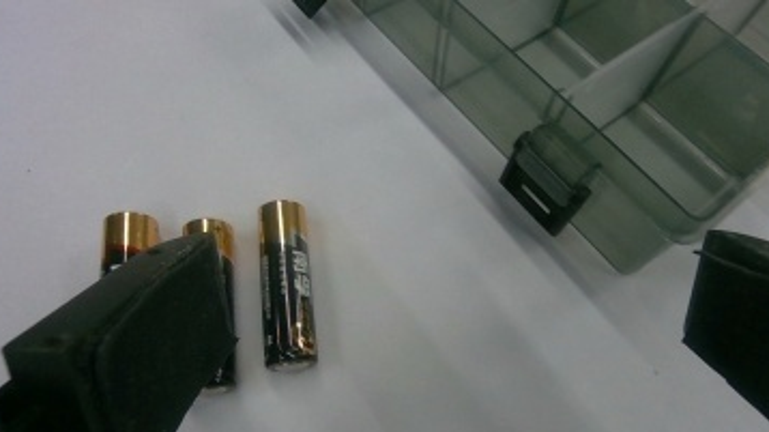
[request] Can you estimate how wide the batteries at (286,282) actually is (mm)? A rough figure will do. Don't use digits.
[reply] Thirteen millimetres.
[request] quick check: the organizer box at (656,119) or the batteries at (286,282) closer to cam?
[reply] The batteries.
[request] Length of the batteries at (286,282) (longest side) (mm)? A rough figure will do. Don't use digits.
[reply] Forty-eight millimetres.
